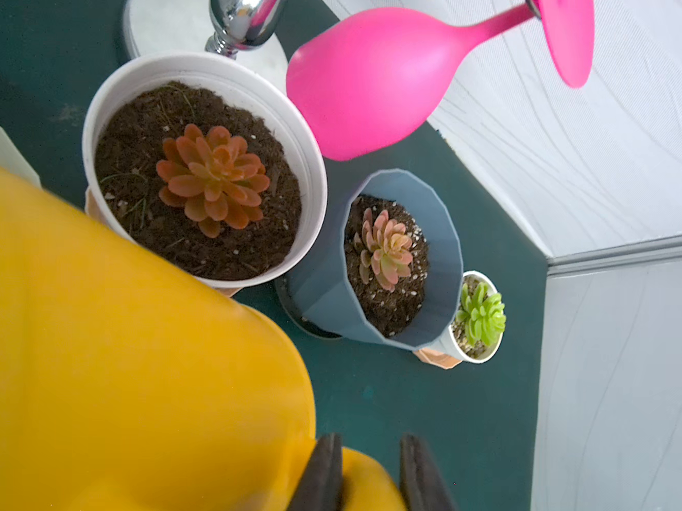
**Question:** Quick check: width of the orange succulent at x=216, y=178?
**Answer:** 58 mm.

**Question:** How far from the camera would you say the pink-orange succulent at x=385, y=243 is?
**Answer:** 287 mm.

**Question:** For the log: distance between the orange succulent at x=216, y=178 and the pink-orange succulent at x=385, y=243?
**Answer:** 137 mm.

